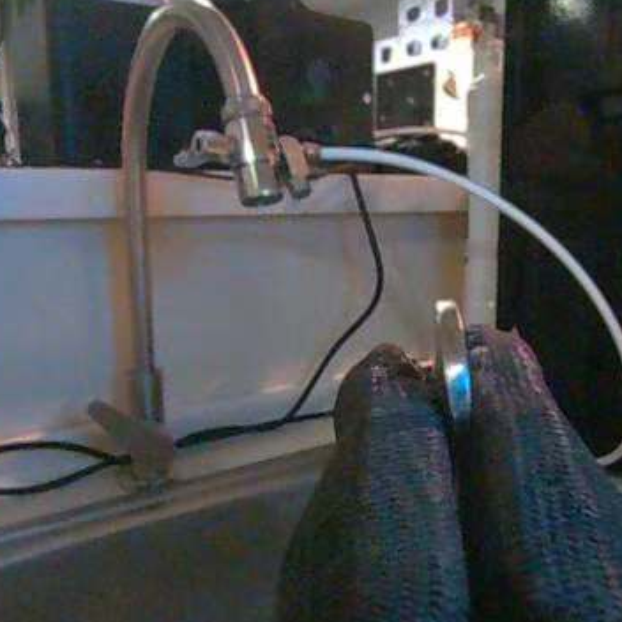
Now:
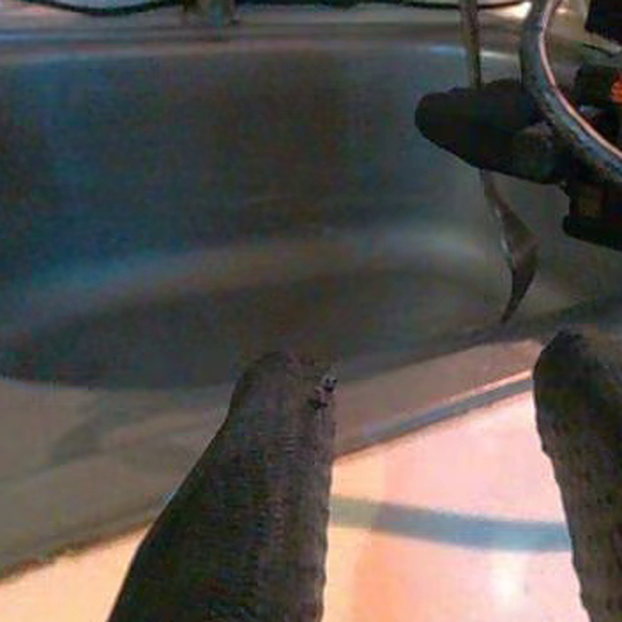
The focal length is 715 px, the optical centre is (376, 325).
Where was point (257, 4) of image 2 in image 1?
[191, 445]
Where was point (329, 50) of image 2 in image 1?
[258, 493]
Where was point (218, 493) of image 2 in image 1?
on the gripper
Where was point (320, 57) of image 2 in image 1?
[250, 501]
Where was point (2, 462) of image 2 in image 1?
out of view
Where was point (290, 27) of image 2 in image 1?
[220, 475]
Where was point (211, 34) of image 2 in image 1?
[143, 502]
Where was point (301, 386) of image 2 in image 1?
on the gripper
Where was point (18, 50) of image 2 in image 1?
out of view
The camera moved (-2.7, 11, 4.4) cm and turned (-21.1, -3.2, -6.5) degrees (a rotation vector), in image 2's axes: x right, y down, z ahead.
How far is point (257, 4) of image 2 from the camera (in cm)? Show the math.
Match in image 1: (191, 445)
Lens distortion: small
With the camera's turn undone = (191, 445) rotated by (21.1, 3.2, 6.5) degrees = (234, 160)
Shift in y = 160 - 4 = 156 px
Pixels from centre = 160 - 325 = -165 px
Depth = (focal length * move down - pixels from centre * move ahead) / shift = (715 * 11 - (-165) * 4.4) / 156 = (7865 - (-726)) / 156 = 8591 / 156 = 55.1 cm
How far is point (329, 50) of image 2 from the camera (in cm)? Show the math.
Match in image 1: (258, 493)
Lens distortion: small
With the camera's turn undone = (258, 493) rotated by (21.1, 3.2, 6.5) degrees = (297, 214)
Shift in y = 214 - 50 = 164 px
Pixels from centre = 214 - 325 = -111 px
Depth = (focal length * move down - pixels from centre * move ahead) / shift = (715 * 11 - (-111) * 4.4) / 164 = (7865 - (-488.4)) / 164 = 8353.4 / 164 = 50.9 cm
